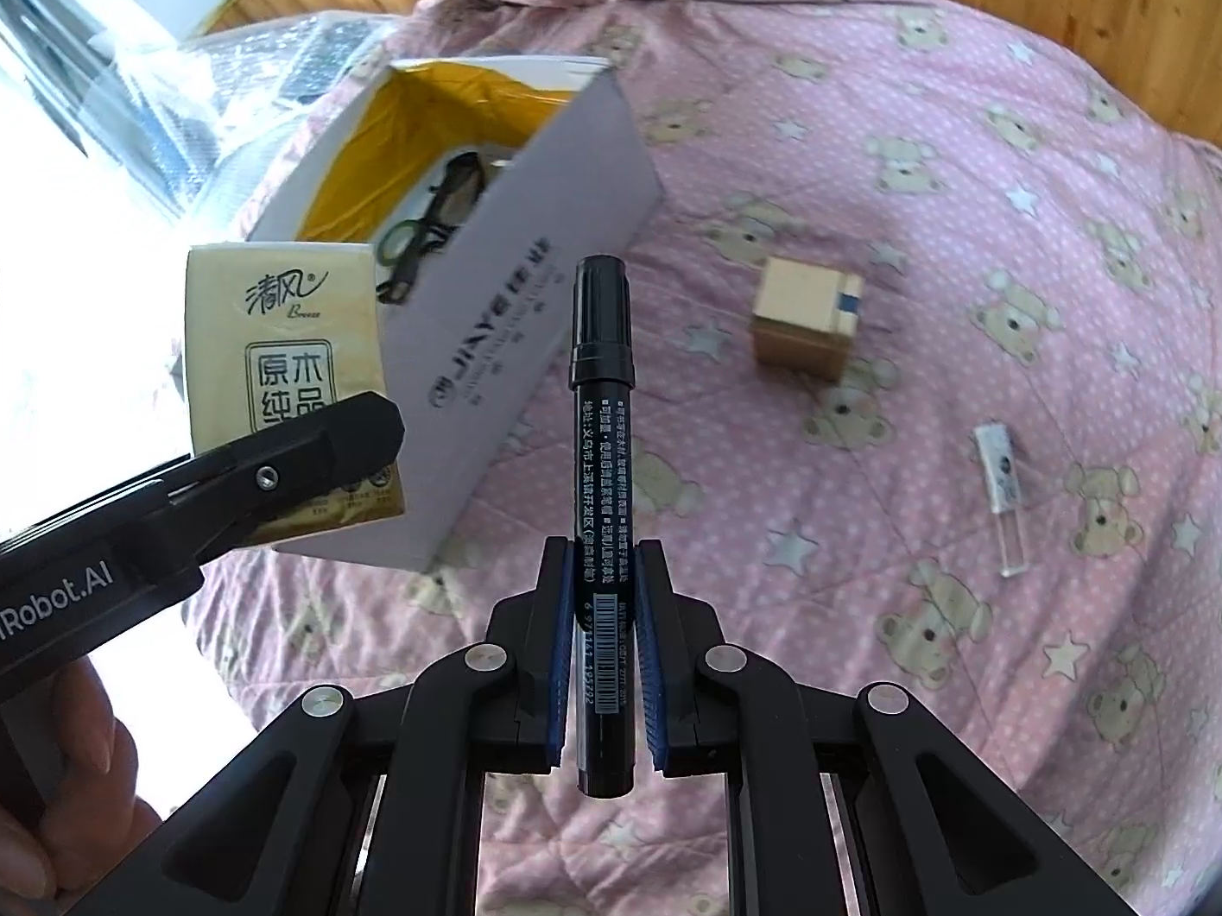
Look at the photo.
(1) What's the actual width across the black marker at pixel x=602, y=467 in centimeters?
Solution: 1.3cm
(2) Which of these is closer to the viewer: the black marker at pixel x=602, y=467 or the small cardboard cube at pixel x=807, y=320?
Solution: The black marker
(3) Please determine how far apart the quilt at pixel x=993, y=191 and the black marker at pixel x=602, y=467 are. Answer in centimeters.
Solution: 35.2cm
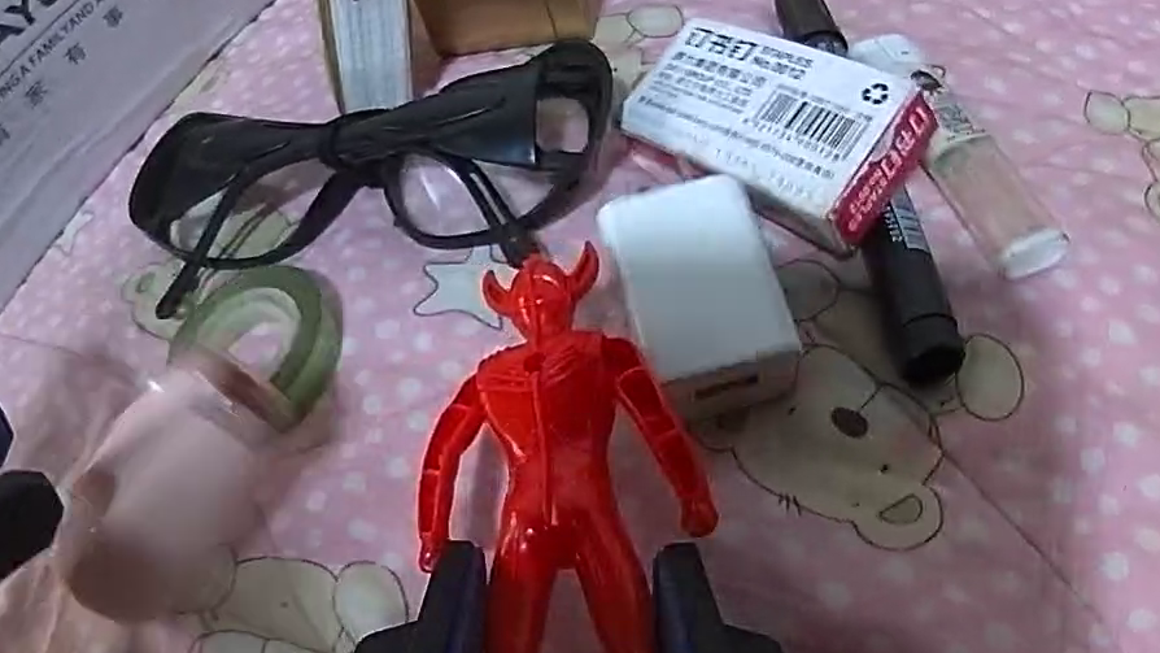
(4) What's the actual width across the white charger at pixel x=705, y=288 in centimeters?
Solution: 3.0cm
(5) Which of these is closer to the viewer: the green tape roll at pixel x=265, y=331 or the white charger at pixel x=705, y=288?
Solution: The white charger
(6) Please determine how far apart the pink bear-print bedcover at pixel x=1152, y=539 and the white charger at pixel x=705, y=288 are. Answer in centimeters.
Solution: 9.9cm
